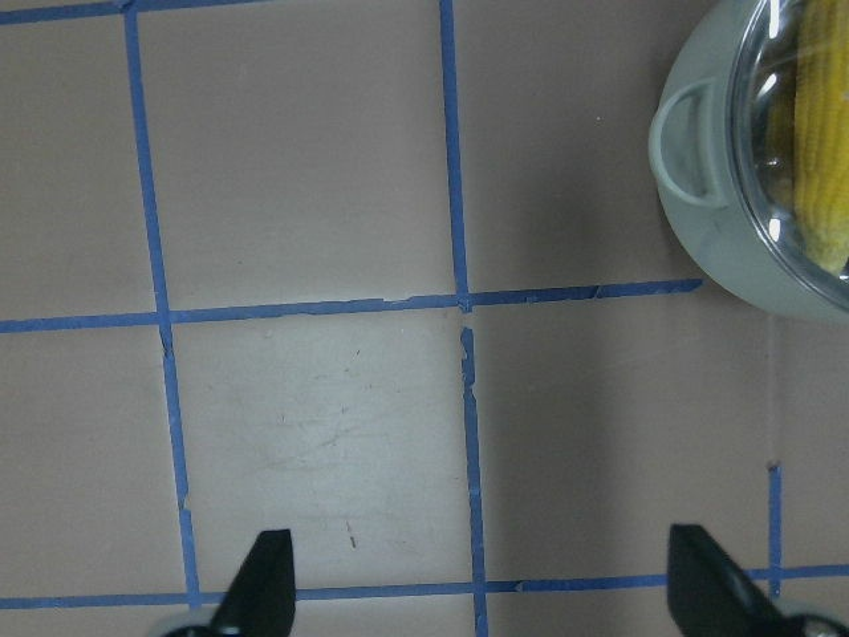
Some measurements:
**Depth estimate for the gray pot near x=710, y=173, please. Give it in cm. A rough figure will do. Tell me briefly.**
Close to 34 cm.

